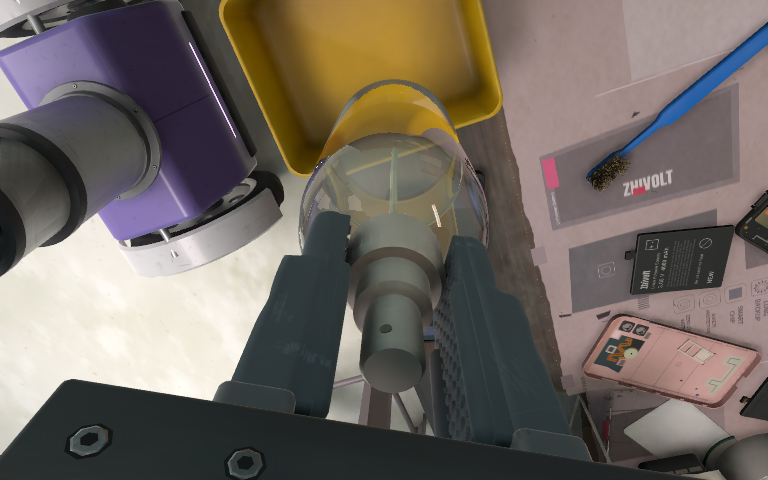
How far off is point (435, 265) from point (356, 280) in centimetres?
2.3

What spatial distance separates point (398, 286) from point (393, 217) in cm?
2.9

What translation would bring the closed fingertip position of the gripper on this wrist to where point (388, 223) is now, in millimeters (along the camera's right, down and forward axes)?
(-2, -12, -10)

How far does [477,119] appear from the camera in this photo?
0.318m

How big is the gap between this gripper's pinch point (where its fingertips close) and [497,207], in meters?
0.276

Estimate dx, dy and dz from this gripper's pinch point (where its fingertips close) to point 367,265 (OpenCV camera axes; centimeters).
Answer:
(-0.7, 0.0, -1.7)

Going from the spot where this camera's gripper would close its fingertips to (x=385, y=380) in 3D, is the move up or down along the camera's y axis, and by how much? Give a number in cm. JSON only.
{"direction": "down", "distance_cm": 2.5}

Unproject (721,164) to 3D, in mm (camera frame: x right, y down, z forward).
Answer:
(268, -60, 390)

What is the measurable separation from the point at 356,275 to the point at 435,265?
0.022 m

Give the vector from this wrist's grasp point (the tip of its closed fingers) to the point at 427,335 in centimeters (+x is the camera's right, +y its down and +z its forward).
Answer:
(3.8, 8.3, 31.0)

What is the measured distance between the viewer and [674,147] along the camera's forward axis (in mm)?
384

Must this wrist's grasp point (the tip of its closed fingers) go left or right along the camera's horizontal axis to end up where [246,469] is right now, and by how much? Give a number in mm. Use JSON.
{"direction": "left", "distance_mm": 19}

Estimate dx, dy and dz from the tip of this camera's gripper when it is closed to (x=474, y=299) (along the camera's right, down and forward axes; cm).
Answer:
(1.9, 0.7, -3.6)

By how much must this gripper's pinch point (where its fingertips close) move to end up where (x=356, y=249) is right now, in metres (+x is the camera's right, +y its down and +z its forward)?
(-0.011, -0.005, -0.015)

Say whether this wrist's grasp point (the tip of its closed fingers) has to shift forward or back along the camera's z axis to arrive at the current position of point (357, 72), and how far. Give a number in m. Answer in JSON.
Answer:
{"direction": "forward", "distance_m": 0.207}

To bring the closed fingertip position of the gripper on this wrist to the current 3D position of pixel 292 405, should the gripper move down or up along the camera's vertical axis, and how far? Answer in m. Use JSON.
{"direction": "down", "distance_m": 0.019}

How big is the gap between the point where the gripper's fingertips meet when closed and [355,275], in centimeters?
1.9

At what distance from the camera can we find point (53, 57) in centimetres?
73.5

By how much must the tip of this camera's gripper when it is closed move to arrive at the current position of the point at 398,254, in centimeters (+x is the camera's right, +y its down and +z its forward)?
(0.1, -0.3, -1.9)

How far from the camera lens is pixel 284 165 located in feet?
3.924
